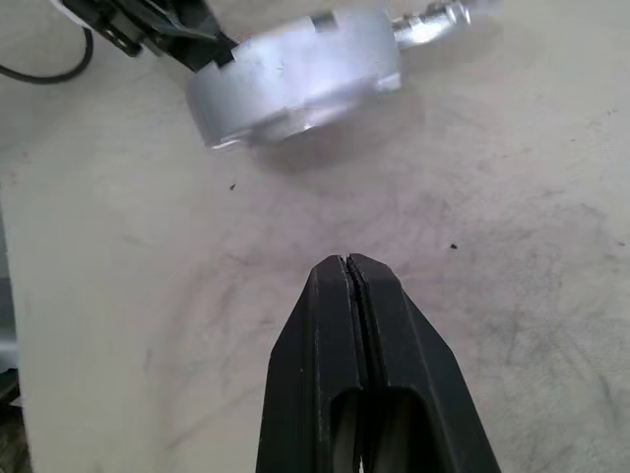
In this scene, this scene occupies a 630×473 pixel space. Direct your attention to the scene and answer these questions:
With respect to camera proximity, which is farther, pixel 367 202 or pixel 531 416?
pixel 367 202

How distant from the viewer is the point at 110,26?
0.158 meters

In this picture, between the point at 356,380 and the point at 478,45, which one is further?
the point at 478,45

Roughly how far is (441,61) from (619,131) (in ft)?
0.288

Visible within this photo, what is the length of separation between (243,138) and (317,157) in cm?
4.6

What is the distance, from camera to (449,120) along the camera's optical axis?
0.602ft

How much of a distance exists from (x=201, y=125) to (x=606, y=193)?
161 mm

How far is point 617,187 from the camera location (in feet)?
0.490

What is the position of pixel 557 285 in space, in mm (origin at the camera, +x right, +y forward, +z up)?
(88, 136, -17)

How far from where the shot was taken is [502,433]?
4.57 inches

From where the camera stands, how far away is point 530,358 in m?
0.125

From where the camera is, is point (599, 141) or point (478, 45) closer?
point (599, 141)

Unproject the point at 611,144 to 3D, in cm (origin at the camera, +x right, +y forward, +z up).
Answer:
(12.7, 16.0, 3.9)

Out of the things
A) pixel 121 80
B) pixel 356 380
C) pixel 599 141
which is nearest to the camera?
pixel 356 380

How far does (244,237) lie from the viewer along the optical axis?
6.78 inches

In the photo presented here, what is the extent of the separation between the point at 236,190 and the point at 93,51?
0.198 meters

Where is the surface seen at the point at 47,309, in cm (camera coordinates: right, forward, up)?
(-12.0, 17.5, -3.3)

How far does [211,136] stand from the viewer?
149mm

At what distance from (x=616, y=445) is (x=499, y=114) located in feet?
0.450

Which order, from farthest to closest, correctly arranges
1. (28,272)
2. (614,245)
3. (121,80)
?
1. (121,80)
2. (28,272)
3. (614,245)

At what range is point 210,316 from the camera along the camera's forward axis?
15.7 cm

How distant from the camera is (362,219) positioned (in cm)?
16.4

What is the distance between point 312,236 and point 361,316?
0.095 meters
